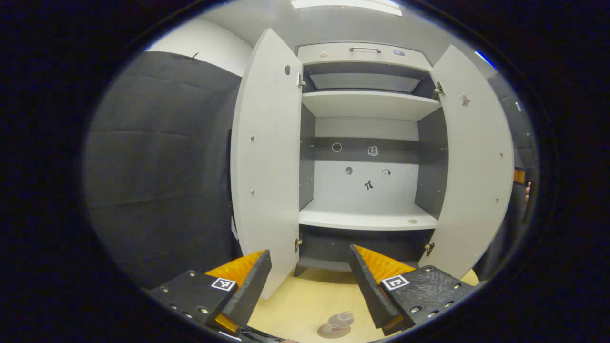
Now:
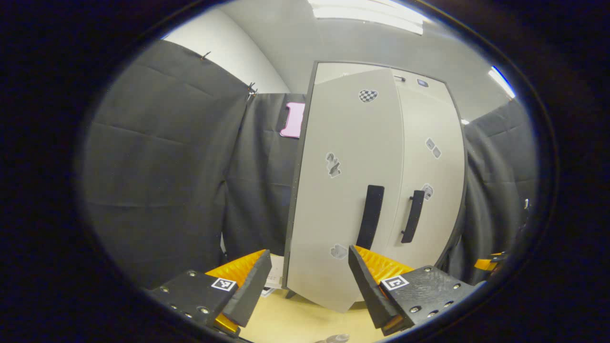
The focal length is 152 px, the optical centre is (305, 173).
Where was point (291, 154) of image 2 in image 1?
hidden
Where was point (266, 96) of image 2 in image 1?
hidden
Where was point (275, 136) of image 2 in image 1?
hidden
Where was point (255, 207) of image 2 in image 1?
hidden
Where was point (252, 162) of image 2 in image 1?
hidden
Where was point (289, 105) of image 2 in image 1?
hidden
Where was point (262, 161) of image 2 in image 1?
hidden
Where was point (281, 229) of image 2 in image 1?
hidden
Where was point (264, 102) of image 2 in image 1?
hidden
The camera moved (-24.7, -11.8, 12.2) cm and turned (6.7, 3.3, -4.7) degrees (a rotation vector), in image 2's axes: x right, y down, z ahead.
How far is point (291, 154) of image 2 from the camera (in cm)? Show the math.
In image 1: hidden, so can't triangulate
Estimated depth ≈ 101.0 cm
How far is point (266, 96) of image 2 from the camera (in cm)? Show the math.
In image 1: hidden, so can't triangulate
Estimated depth ≈ 110.4 cm
